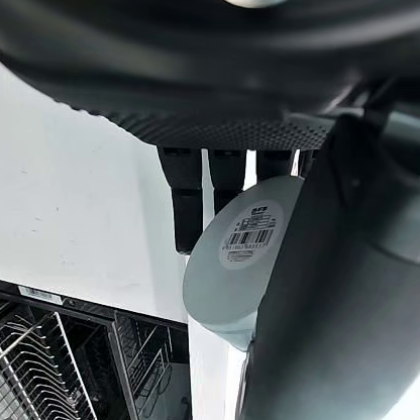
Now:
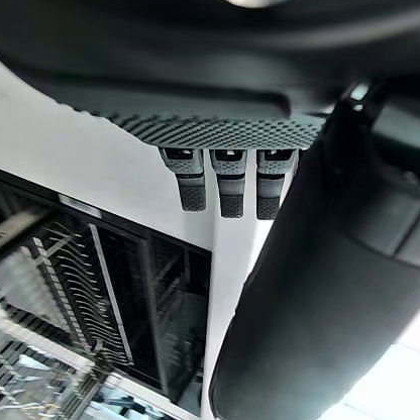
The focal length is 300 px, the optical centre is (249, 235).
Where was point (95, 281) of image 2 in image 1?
[62, 374]
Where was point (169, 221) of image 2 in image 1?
[138, 297]
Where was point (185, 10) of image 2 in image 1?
on the gripper
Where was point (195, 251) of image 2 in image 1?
[169, 327]
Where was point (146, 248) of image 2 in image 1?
[116, 330]
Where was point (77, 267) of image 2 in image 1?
[41, 361]
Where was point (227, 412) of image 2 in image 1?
on the gripper
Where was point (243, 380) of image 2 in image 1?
on the gripper
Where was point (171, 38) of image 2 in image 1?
on the gripper
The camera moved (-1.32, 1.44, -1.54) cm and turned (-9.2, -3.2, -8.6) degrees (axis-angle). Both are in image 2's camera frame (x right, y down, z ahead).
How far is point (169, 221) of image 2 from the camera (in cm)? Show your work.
Same point in image 1: (138, 297)
Lens distortion: small
Corrected for the turn = (138, 297) rotated by (9.2, 3.2, 8.6) degrees = (154, 232)
Disparity in x = 154 - 169 = -15 px
Pixels from centre = 154 - 249 = -95 px
Depth = (focal length * move right - pixels from centre * move ahead) / disparity = (300 * (-1.32) - (-95) * (-1.54)) / (-15) = (-396 - 146.3) / (-15) = -542.3 / (-15) = 36.2 cm
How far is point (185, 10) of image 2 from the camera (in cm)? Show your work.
Same point in image 1: it moves with the camera, so can't triangulate
Estimated depth ≈ 4.1 cm
